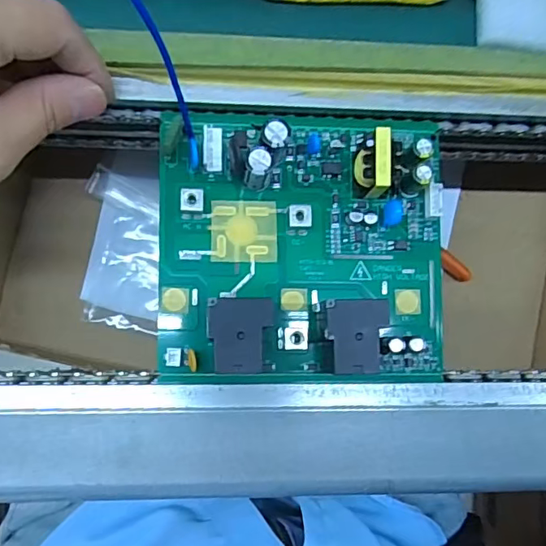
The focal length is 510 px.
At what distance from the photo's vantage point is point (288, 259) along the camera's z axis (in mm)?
236

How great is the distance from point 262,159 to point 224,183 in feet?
0.085

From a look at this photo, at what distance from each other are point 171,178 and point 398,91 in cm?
11.1

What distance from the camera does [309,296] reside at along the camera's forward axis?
235 mm

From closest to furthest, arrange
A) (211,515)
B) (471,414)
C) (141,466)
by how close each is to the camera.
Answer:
1. (141,466)
2. (471,414)
3. (211,515)

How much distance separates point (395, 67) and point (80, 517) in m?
0.325

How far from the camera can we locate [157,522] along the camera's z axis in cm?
32.3

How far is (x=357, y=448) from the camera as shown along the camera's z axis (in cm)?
21.5

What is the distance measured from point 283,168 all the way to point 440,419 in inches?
5.22

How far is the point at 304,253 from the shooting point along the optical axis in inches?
9.34

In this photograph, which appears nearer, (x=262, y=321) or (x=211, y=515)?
(x=262, y=321)

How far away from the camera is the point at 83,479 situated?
198 millimetres

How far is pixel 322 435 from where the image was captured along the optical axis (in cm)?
21.4

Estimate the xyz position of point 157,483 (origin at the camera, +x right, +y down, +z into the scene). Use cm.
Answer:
(-4.8, 8.7, 20.1)

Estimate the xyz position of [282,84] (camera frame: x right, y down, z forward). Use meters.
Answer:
(0.004, -0.083, 0.237)

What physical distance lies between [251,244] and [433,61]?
0.383 ft

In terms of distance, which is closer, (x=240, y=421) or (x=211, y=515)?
(x=240, y=421)

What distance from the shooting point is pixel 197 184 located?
23.5cm

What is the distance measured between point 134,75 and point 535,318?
0.293 meters

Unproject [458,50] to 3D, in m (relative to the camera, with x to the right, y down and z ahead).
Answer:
(0.083, -0.099, 0.247)

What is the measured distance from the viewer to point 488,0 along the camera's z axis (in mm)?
245

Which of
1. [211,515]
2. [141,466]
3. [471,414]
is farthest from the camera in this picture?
[211,515]

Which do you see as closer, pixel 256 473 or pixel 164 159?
pixel 256 473
